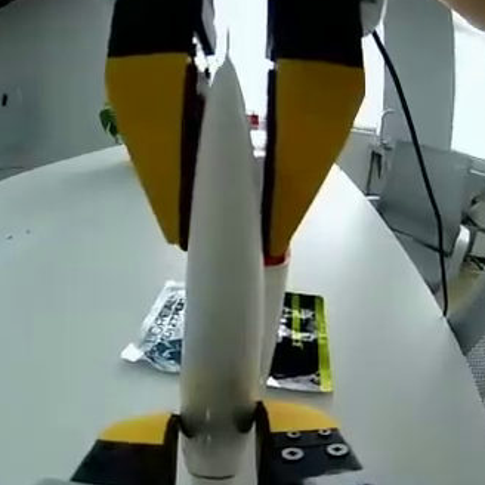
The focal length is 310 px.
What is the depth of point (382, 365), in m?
0.212
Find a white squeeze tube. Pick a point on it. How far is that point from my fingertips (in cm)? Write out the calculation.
Where the fingertips would meet: pixel (199, 380), depth: about 12.4 cm
White squeeze tube: pixel (221, 368), depth: about 8.6 cm
Ahead = object depth - fingertip depth = 8.6 - 12.4 = -3.8 cm
Right of the fingertips: about 0.7 cm
Down from the fingertips: about -1.9 cm
Total distance = sqrt(ahead^2 + right^2 + down^2) = sqrt((-3.8)^2 + 0.7^2 + (-1.9)^2) = 4.3 cm
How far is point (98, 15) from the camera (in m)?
2.001
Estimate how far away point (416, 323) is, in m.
0.256
